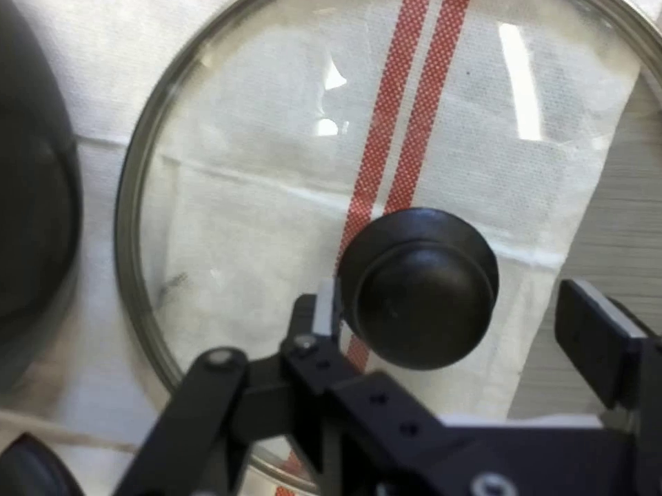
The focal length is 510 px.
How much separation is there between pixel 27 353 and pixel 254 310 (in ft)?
0.288

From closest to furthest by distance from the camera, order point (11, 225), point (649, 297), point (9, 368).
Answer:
point (11, 225), point (9, 368), point (649, 297)

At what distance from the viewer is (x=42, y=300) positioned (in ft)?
0.641

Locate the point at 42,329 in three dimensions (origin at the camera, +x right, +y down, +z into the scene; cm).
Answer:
(-11.4, 3.2, 20.6)

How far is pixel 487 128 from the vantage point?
19.9 cm

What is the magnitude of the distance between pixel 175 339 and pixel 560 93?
7.65 inches

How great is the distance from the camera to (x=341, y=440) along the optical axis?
9.8 cm

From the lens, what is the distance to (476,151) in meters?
0.201

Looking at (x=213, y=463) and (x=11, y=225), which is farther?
(x=11, y=225)

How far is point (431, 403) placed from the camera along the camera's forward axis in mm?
232

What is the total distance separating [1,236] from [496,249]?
0.181m

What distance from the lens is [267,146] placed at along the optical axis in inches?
8.19

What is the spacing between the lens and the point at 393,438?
8.3 centimetres

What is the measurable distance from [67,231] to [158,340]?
0.199 ft

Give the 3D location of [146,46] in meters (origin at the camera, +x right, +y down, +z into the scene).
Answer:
(-0.072, -0.079, 0.201)

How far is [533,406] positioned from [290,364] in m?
0.161

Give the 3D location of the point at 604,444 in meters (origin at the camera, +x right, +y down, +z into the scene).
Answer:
(0.049, 0.036, 0.089)

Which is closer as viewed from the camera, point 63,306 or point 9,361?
point 9,361

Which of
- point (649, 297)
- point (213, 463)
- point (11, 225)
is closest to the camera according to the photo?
point (213, 463)

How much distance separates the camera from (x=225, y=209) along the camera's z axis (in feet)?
0.710

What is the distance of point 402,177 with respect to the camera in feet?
0.679

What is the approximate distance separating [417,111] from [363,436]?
14.4 centimetres

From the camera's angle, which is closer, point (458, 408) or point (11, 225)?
point (11, 225)
